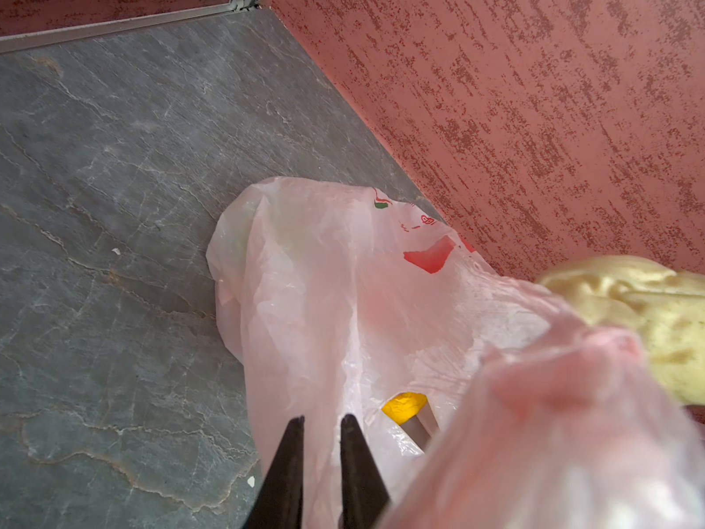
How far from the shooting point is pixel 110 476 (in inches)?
6.44

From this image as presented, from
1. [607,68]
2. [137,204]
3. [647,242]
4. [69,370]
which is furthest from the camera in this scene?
[647,242]

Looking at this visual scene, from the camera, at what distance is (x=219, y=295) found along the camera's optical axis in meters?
0.240

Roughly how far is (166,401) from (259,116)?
32.6 cm

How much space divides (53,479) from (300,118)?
1.449 feet

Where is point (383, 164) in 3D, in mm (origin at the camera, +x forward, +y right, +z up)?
(572, 55, 177)

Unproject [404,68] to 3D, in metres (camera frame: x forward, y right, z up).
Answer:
(0.541, 0.090, 0.325)

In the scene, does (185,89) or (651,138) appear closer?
(185,89)

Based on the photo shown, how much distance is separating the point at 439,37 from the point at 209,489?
62.5 cm

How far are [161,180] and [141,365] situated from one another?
0.497ft

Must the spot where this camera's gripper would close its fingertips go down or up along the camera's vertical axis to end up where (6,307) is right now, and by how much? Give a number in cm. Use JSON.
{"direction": "up", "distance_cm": 2.6}

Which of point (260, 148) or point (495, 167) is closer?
point (260, 148)

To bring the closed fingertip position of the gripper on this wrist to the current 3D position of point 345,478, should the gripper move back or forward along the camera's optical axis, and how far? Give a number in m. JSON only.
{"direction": "back", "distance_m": 0.020}

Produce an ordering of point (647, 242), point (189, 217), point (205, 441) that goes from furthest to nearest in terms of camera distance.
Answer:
1. point (647, 242)
2. point (189, 217)
3. point (205, 441)

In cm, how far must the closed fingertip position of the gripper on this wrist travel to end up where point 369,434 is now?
13.7

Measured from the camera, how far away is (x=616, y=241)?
2.063ft

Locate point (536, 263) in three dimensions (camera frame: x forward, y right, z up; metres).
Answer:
(0.705, 0.401, 0.003)

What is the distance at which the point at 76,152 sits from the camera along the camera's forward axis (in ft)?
0.699

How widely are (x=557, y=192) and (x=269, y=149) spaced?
0.540 meters

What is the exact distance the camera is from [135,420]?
18.1cm

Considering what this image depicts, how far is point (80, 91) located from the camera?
23.2 cm

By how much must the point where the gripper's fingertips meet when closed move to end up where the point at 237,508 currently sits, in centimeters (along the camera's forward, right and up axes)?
(11.0, -7.1, -11.0)

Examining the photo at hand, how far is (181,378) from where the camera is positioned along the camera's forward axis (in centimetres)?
20.8

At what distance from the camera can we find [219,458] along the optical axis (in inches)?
8.14

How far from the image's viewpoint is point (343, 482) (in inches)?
3.00

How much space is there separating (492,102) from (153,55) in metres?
0.514

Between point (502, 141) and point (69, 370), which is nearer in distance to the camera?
point (69, 370)
